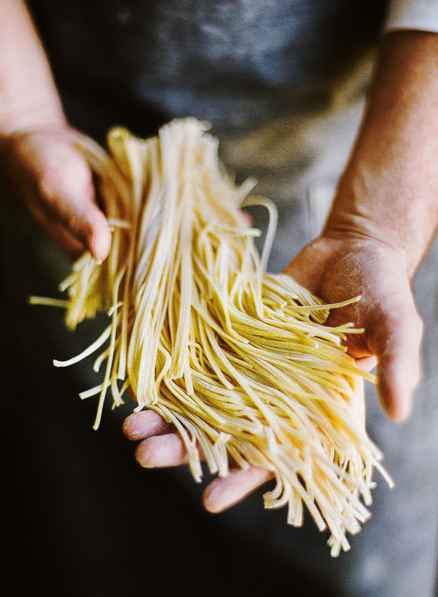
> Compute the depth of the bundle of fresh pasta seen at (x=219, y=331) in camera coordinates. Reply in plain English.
31.5 cm.
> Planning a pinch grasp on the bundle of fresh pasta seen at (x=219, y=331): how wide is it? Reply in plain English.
Maybe 12.4 cm.
